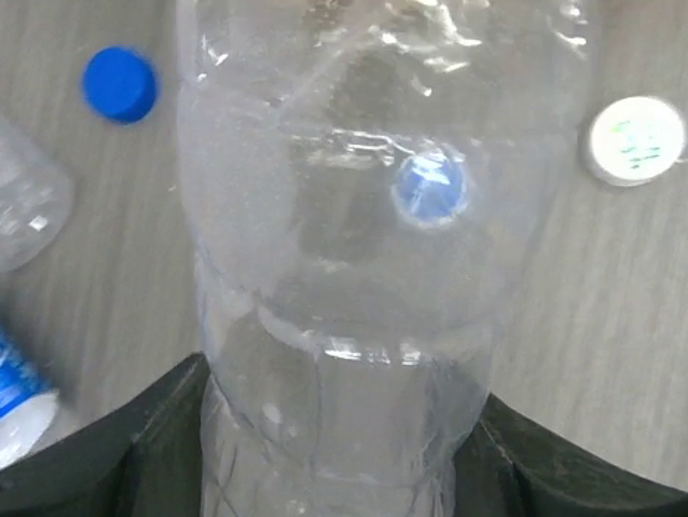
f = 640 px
Is the blue cap at pixel (118,79) small enough across to fit a 6 centimetres opening? Answer yes or no.
=> yes
Find the distance between the blue cap at pixel (118,79) and the camera. Reply in plain English.
=> In this image, the depth of the blue cap at pixel (118,79) is roughly 26.4 centimetres.
